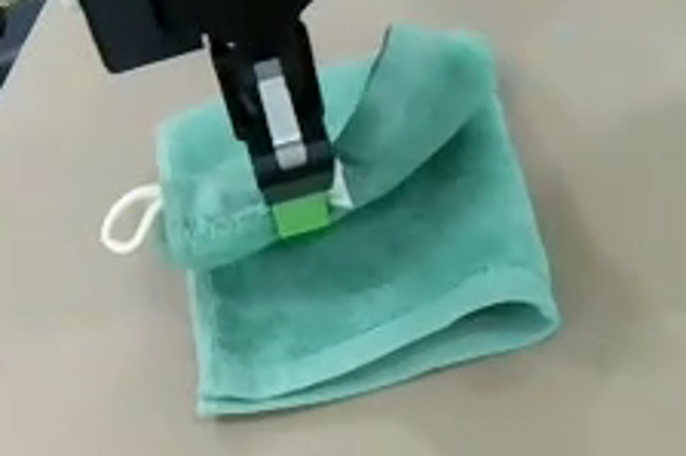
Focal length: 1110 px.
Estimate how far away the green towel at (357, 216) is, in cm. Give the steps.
True size ≈ 16.3 cm
Opposite edges: (179, 265), (519, 172)
Apparent size = √((519 - 179)² + (265 - 172)²) = 352 px
Depth = focal length × true size / apparent size = 1110 × 16.3 / 352 = 51.4 cm
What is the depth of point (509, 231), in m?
0.49
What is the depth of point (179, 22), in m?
0.34
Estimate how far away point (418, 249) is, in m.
0.51
